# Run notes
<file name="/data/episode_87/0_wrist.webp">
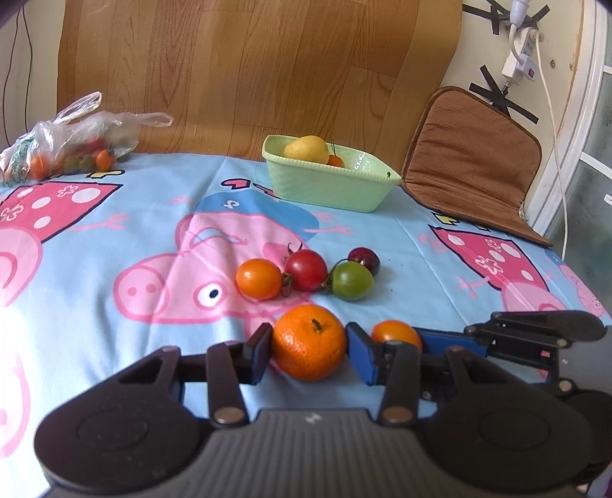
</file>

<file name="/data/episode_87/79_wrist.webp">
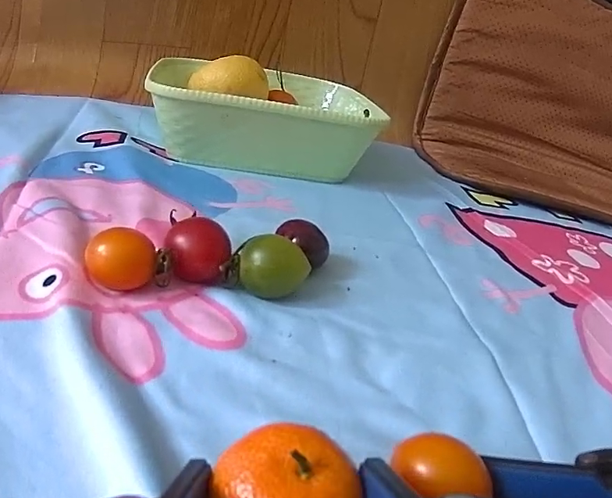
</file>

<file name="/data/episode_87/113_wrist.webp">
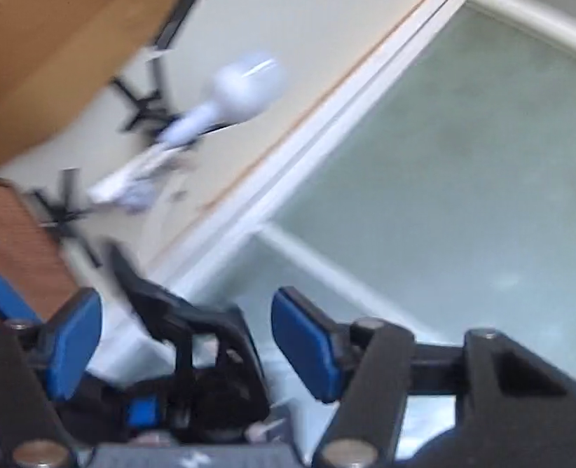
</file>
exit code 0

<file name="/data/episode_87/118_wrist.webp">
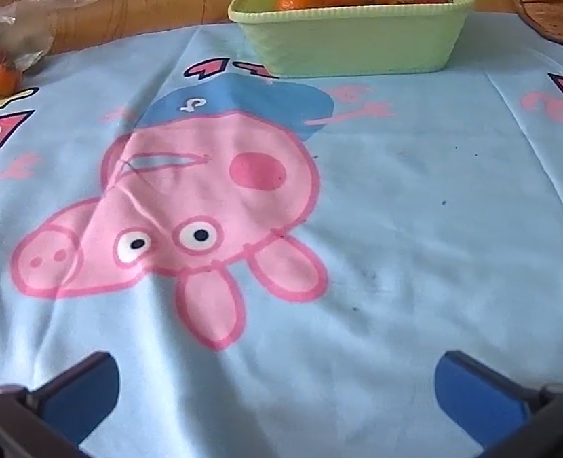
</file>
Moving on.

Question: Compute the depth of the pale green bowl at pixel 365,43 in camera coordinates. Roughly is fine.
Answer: 320 mm.

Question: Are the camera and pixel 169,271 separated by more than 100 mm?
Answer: Yes.

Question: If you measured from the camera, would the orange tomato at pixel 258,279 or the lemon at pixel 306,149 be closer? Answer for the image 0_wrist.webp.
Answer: The orange tomato.

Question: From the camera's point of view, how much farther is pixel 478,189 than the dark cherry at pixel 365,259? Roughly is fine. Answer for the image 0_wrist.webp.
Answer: 330 mm.

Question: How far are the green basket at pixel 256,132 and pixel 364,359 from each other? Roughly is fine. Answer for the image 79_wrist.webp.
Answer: 200 mm.

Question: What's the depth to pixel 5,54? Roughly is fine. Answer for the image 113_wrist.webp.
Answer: 444 mm.

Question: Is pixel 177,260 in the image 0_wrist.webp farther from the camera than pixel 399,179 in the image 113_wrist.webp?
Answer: No.

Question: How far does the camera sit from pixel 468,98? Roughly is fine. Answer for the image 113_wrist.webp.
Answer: 1162 mm.

